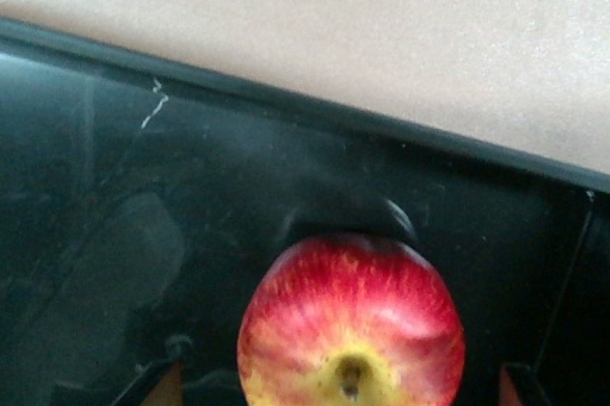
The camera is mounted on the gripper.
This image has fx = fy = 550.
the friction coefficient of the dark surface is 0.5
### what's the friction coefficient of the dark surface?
0.5

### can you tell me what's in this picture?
a red and yellow apple sits on a shiny, dark, scratched surface, with a pale beige area behind it and the tips of a gripper at the bottom edge.

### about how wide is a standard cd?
a standard cd is about 12 centimetres across.

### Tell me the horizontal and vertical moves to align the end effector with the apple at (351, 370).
Right by 0.003 m, then up by 0.007 m

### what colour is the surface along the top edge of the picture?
light beige

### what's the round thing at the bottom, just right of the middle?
an apple

